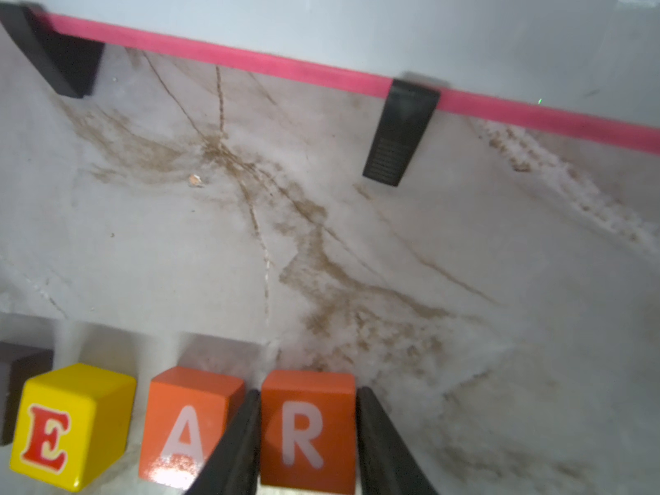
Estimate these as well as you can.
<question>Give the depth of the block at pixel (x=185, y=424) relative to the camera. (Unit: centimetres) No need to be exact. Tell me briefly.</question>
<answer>9 centimetres or so.</answer>
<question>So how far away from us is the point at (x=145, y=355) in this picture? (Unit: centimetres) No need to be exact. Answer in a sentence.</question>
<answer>It's roughly 11 centimetres from the lens.</answer>
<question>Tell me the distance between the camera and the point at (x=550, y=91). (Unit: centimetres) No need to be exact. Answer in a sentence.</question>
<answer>It's roughly 8 centimetres from the lens.</answer>
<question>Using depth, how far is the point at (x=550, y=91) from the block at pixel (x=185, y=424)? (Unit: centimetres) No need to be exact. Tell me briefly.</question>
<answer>Estimated: 14 centimetres.</answer>
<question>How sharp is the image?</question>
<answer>The image is a little soft and grainy, but the main objects are still clear.</answer>
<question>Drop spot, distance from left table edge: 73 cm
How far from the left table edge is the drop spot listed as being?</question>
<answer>The drop spot is listed as 73 cm from the left table edge.</answer>
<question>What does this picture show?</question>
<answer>A gripper's dark fingers are around an orange block marked R, next to other lettered blocks on a marbled surface, with a pink-edged pale object with black feet at the top.</answer>
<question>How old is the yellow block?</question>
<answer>Can't tell from the photo.</answer>
